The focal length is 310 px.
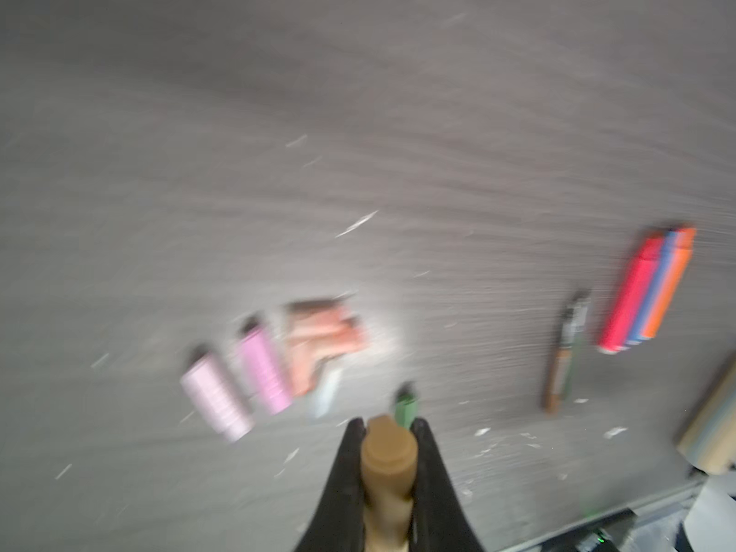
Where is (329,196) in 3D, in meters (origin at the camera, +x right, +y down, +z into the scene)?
(-0.023, -0.046, 0.187)

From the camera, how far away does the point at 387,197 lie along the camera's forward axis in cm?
19.7

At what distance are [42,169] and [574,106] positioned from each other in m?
0.316

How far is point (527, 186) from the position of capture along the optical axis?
0.744ft

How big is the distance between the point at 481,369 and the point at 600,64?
0.795 feet

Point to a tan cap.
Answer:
[388, 458]

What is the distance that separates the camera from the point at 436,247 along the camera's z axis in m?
0.221

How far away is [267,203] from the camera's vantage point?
17.8cm

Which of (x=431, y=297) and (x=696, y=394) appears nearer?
(x=431, y=297)

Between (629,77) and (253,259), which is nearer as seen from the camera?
(253,259)

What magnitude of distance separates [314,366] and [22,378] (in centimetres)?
15.0

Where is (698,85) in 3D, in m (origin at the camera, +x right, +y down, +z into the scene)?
(0.288, -0.155, 0.246)

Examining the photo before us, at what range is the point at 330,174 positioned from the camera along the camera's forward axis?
0.183 m

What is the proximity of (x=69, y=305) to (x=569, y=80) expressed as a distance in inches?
13.09

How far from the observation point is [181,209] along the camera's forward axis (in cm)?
16.8

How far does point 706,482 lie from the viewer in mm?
564

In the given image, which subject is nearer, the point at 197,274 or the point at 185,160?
the point at 185,160

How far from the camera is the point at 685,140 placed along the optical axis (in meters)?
0.262
